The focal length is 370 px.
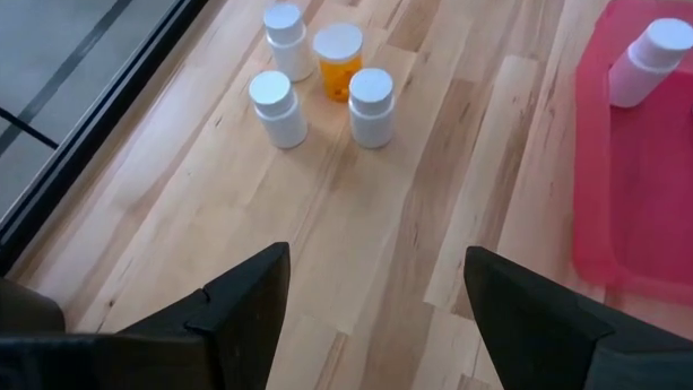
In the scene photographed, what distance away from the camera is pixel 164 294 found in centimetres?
31.7

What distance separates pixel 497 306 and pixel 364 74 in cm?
25.5

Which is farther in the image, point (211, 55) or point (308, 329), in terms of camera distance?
point (211, 55)

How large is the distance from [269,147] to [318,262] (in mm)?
129

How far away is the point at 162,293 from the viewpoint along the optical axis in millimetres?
318

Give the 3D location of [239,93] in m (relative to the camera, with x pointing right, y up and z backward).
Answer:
(-0.116, 0.110, -0.399)

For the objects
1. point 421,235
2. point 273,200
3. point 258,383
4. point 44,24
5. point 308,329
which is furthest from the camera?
point 44,24

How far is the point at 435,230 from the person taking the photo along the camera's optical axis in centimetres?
32.1

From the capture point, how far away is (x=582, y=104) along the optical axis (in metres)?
0.337

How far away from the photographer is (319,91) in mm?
391

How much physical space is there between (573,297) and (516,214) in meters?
0.269

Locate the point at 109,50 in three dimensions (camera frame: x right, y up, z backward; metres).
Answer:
(-1.048, 0.639, -1.619)

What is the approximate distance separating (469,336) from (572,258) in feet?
0.360

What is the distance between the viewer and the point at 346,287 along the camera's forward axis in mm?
308

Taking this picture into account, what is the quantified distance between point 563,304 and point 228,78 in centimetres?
40.8

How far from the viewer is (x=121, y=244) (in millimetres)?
339

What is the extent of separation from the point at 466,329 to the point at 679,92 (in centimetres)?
32.1

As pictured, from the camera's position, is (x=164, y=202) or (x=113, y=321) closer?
(x=113, y=321)

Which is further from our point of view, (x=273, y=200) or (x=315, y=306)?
(x=273, y=200)

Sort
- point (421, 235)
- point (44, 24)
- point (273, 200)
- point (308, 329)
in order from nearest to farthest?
point (308, 329) → point (421, 235) → point (273, 200) → point (44, 24)

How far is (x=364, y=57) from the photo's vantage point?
405 mm

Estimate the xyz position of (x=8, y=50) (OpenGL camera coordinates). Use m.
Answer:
(-1.519, 0.651, -1.657)

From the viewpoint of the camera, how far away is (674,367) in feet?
0.152
